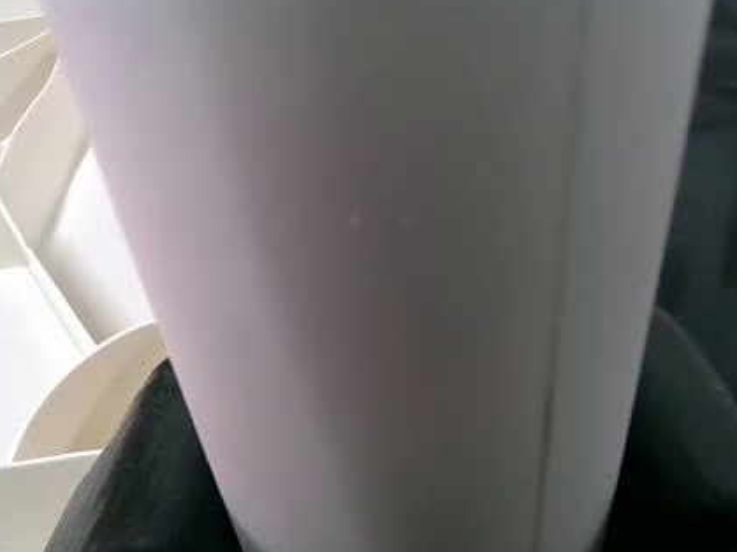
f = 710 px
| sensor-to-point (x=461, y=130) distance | 47 mm |
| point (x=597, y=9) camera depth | 45 mm |
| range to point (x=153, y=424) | 64 mm |
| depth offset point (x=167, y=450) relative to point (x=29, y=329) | -147 mm |
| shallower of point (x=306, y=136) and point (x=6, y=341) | point (x=306, y=136) |
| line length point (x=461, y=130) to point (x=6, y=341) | 197 mm |
